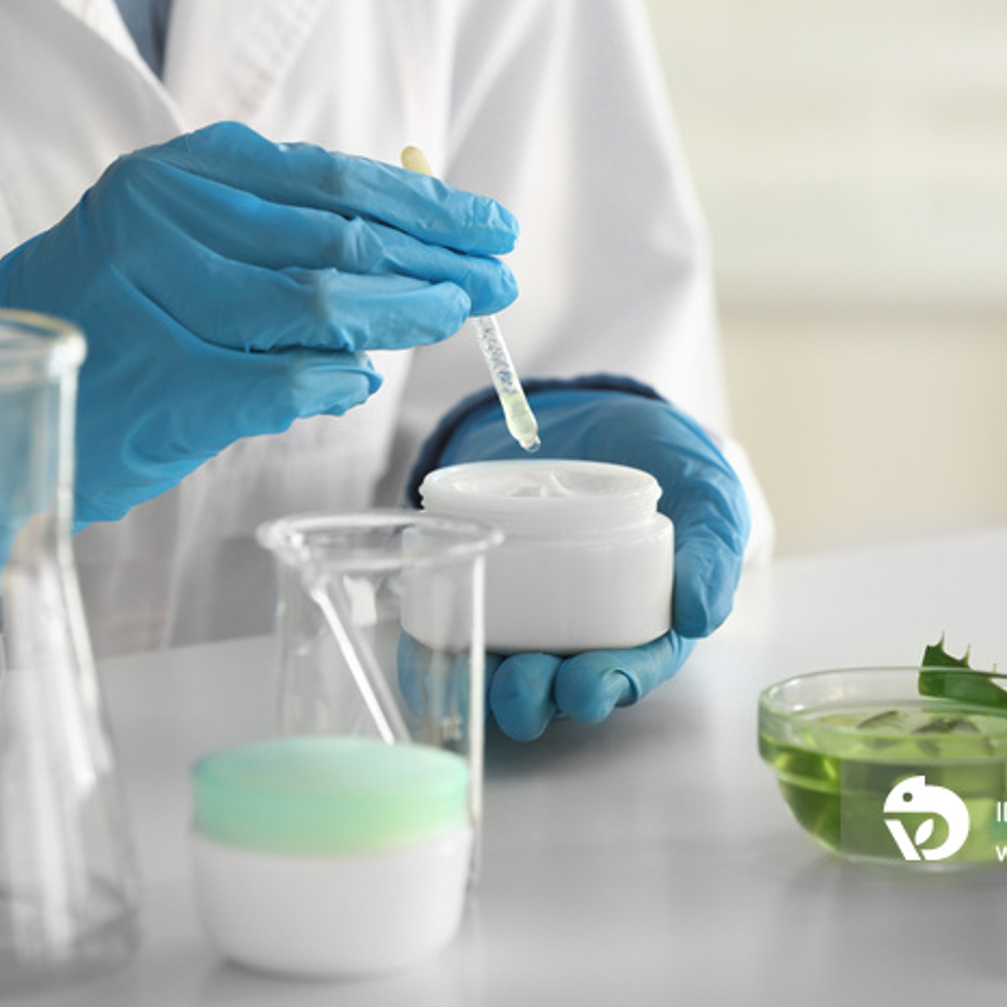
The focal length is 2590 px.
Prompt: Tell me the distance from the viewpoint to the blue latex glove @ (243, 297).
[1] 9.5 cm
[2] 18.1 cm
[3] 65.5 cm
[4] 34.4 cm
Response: [3] 65.5 cm

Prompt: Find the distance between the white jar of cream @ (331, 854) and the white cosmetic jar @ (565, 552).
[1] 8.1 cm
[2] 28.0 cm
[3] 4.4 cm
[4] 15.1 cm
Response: [4] 15.1 cm

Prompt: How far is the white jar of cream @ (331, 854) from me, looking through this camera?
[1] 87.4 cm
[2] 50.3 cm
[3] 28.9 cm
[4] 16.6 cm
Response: [2] 50.3 cm

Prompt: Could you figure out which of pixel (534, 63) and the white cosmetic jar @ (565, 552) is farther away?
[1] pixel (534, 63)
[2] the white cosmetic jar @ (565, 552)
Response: [1] pixel (534, 63)

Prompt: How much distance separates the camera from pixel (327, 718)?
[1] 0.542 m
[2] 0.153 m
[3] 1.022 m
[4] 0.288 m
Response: [1] 0.542 m

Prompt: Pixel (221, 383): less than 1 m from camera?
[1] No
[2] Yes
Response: [2] Yes

